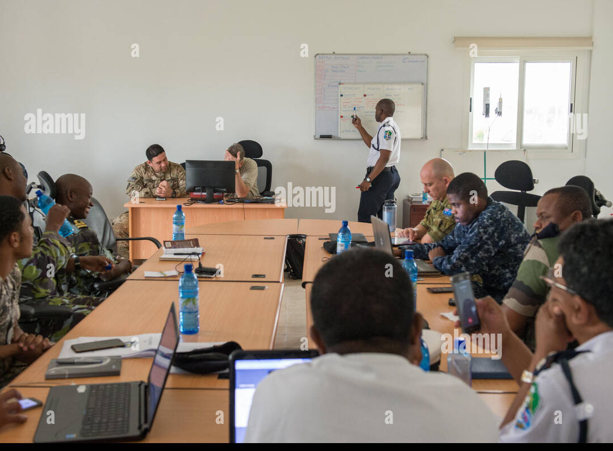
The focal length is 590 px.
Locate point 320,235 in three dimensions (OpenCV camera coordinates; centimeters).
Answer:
(9, 7, 408)

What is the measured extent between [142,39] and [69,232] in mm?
3802

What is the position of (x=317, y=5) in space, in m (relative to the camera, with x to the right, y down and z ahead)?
(0.12, -2.36, 6.39)

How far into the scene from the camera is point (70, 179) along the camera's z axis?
11.0ft

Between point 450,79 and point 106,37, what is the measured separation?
3.75 metres

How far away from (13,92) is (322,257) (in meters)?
4.75

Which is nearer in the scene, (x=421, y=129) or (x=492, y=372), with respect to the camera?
(x=492, y=372)

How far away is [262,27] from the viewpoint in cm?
642

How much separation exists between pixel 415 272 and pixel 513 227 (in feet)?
1.93

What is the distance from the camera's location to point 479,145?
21.9ft

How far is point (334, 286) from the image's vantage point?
1.07 meters

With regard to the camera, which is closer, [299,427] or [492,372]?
[299,427]

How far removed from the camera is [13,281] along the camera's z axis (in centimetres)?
226

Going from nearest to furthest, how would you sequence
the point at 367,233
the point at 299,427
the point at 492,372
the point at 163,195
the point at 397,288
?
the point at 299,427 < the point at 397,288 < the point at 492,372 < the point at 367,233 < the point at 163,195

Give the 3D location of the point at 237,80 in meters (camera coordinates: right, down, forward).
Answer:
(-0.76, -1.58, 6.50)

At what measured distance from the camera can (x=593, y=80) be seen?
6520 millimetres

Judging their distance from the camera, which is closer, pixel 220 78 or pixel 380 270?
pixel 380 270

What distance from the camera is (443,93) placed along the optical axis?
653 cm

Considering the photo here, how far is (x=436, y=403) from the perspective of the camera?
0.92 meters

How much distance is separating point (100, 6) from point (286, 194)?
2836mm

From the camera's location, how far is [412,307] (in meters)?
1.10

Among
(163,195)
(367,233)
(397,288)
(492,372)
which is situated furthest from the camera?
(163,195)

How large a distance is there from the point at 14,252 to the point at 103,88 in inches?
188
